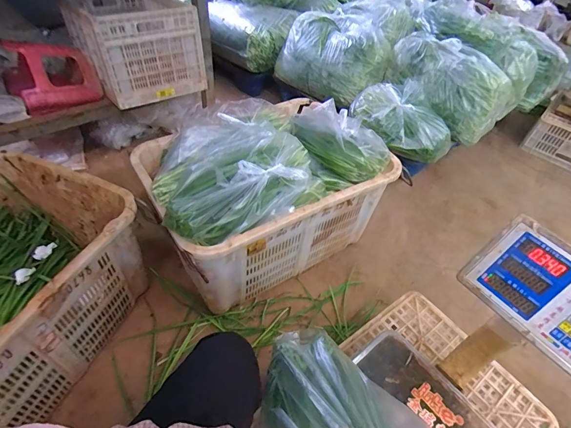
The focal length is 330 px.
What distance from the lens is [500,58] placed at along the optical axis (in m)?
1.382

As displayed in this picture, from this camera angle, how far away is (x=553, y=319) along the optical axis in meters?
0.493

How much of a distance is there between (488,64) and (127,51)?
1333 mm

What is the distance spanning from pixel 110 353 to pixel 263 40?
1457mm

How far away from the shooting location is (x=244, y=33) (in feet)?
5.383

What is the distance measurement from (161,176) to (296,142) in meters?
0.350

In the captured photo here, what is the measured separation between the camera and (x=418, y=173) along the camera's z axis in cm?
149.3

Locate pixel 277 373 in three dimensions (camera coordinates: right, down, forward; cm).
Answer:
(-1.4, 27.1, 55.9)

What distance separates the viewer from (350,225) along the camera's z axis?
40.46 inches

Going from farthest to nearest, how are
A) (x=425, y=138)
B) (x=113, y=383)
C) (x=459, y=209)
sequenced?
1. (x=459, y=209)
2. (x=425, y=138)
3. (x=113, y=383)

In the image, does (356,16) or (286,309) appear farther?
(356,16)

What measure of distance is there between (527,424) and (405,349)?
0.301 meters

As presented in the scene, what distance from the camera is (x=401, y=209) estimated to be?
52.88 inches

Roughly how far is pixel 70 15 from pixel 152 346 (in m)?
1.214

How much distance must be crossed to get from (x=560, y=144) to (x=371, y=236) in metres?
1.141

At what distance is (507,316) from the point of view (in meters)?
0.526

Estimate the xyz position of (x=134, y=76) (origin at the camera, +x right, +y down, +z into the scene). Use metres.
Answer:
(-0.539, -0.490, 1.173)

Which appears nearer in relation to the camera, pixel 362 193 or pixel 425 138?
pixel 362 193

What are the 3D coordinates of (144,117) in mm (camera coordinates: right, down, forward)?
(-633, -432, 1473)

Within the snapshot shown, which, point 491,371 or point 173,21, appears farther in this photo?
point 173,21

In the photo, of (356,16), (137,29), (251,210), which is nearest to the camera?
(251,210)

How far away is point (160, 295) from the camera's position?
3.301 feet

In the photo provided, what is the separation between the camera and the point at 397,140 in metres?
1.245
